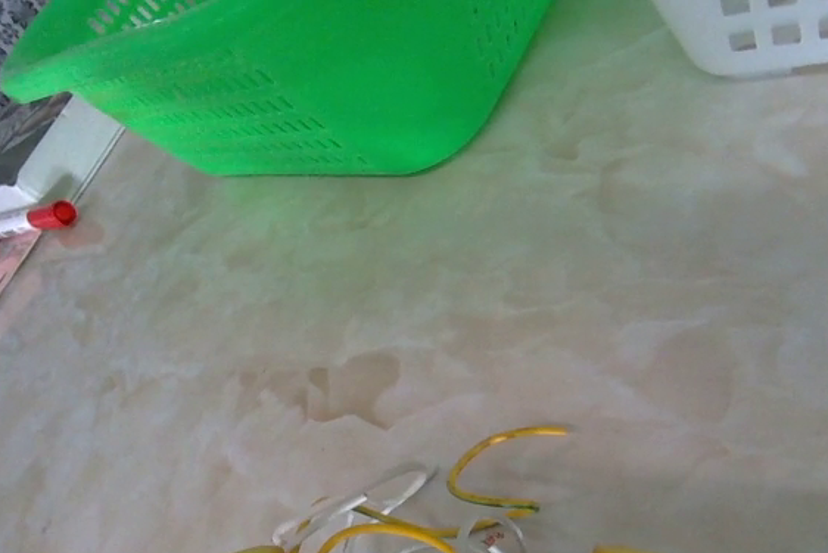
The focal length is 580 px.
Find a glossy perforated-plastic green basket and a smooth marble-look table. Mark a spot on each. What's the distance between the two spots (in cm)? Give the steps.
Glossy perforated-plastic green basket: at (261, 86), depth ≈ 18.6 cm
Smooth marble-look table: at (629, 292), depth ≈ 16.0 cm
Difference across the image ≈ 13.0 cm
Depth difference = 18.6 - 16.0 = 2.6 cm
Straight-line distance = √(difference across the image² + depth difference²) = √(13.0² + 2.6²) = 13.3 cm
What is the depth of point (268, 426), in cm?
20.5
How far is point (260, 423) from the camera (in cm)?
20.7
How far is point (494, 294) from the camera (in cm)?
18.4
